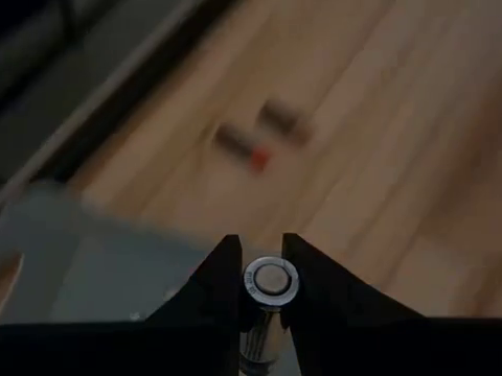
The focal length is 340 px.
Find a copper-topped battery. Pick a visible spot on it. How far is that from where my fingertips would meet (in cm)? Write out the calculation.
Where the fingertips would meet: pixel (263, 250), depth ≈ 11.0 cm
Copper-topped battery: pixel (279, 118), depth ≈ 29.2 cm
Forward = object depth − fingertip depth = 29.2 − 11.0 = 18.2 cm
Right of the fingertips ≈ 3.1 cm
Down from the fingertips ≈ -8.2 cm
Straight-line distance = √(forward² + right² + down²) = √(18.2² + 3.1² + (-8.2)²) = 20.2 cm
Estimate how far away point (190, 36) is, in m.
0.32
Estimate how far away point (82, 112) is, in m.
0.29
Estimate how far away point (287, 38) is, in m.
0.32
